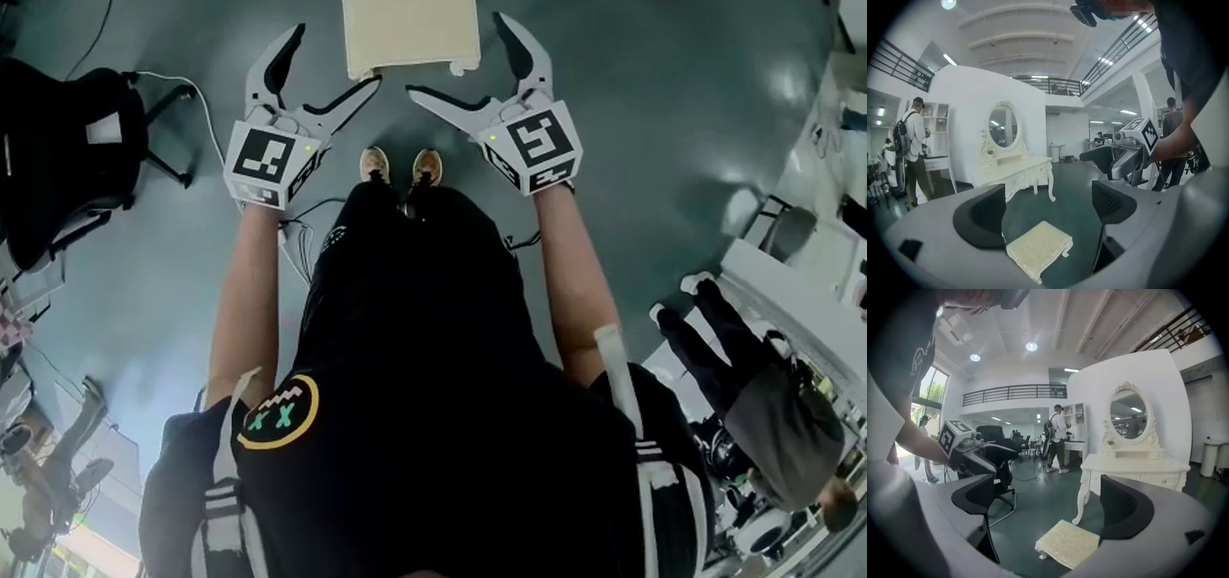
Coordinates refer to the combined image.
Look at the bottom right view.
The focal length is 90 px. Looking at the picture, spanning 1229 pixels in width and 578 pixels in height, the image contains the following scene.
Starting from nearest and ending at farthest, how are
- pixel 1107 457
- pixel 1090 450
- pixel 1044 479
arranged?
pixel 1107 457, pixel 1044 479, pixel 1090 450

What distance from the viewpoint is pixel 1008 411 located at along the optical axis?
13.466 feet

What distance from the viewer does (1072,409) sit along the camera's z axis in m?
2.586

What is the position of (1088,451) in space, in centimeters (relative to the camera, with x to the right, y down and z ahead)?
(126.7, 54.5, 247.0)

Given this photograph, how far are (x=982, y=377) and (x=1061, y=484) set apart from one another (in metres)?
6.675

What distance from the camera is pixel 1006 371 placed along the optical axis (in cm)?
412.4

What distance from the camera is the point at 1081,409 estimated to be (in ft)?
7.662

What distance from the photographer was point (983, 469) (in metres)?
0.132

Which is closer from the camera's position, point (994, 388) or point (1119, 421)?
point (1119, 421)

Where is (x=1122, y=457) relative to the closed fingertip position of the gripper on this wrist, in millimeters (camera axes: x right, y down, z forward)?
(768, 195, 584)

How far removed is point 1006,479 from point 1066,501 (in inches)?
37.06

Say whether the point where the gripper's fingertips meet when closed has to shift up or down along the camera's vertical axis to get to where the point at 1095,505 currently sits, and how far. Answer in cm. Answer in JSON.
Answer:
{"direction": "down", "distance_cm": 97.6}

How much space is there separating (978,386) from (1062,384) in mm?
5004

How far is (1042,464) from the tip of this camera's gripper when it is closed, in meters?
2.915

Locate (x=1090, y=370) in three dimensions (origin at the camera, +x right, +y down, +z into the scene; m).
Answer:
(1.290, -1.900, 2.086)

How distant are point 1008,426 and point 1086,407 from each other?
16.890ft

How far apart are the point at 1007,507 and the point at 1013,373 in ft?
18.815

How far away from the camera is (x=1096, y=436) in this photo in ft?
6.921

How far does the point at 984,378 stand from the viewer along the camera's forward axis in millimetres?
4014

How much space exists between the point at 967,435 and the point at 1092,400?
2.656 m

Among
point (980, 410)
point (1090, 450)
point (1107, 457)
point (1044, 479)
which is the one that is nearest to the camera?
point (1107, 457)

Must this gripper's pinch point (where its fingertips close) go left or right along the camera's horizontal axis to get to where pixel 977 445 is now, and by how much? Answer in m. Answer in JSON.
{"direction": "left", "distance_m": 0.178}

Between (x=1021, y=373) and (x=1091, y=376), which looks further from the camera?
(x=1021, y=373)

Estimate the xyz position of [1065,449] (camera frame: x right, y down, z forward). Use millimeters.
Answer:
(536, 461, 2420)

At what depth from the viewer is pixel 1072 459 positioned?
3040mm

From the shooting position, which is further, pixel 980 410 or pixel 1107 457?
pixel 980 410

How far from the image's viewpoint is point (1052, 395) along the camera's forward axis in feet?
13.950
